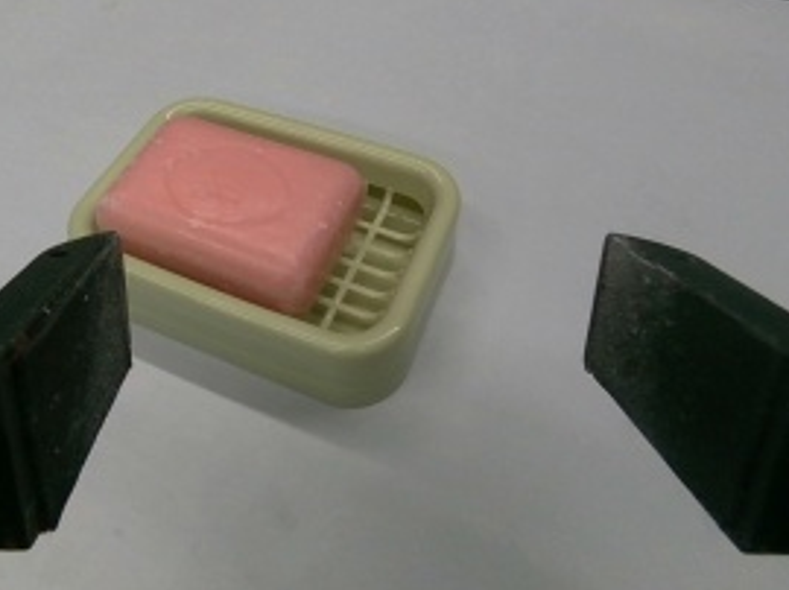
### After spinning the image half a turn, is the pink soap bar near <232, 208> on the left-hand side?
no

### If this shot were printed on clear film and looked at from the front, would the pink soap bar near <232, 208> appear on the right or left of the slatted grid near <360, 287>?
left

